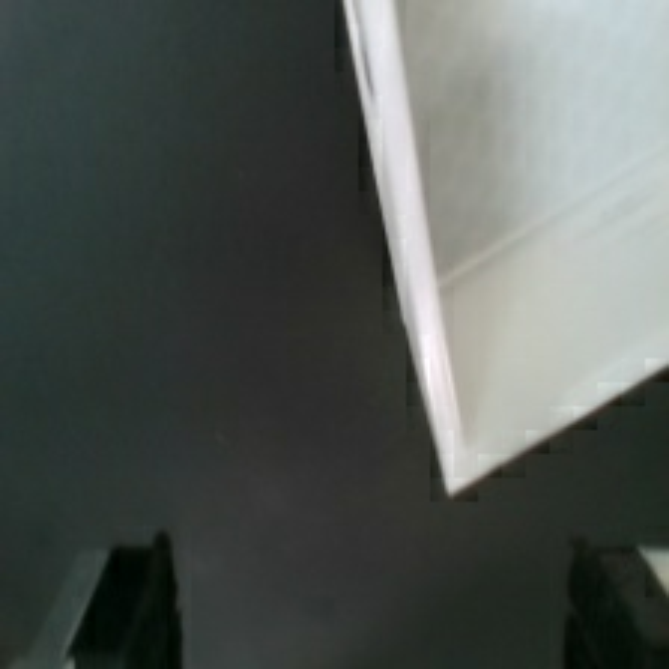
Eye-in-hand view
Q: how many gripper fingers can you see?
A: two of them
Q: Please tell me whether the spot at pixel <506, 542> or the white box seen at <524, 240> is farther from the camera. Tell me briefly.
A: The spot at pixel <506, 542> is further.
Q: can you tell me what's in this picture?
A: an open white box or tray sits on a plain dark surface, with the tips of two dark gripper fingers showing at the bottom.
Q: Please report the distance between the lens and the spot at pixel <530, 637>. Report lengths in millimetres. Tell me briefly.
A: About 171 mm.
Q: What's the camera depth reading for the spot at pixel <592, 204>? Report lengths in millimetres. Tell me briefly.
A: It's about 123 mm away.
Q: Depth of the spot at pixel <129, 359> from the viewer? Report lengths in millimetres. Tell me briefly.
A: Depth: 129 mm.
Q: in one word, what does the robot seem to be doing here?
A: reaching
